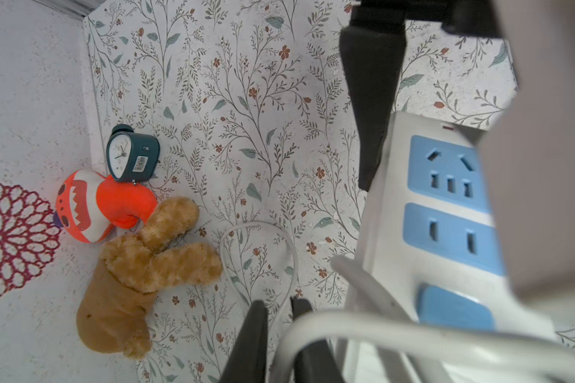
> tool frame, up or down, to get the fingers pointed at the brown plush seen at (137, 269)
down
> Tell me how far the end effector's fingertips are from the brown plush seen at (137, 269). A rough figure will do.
39 cm
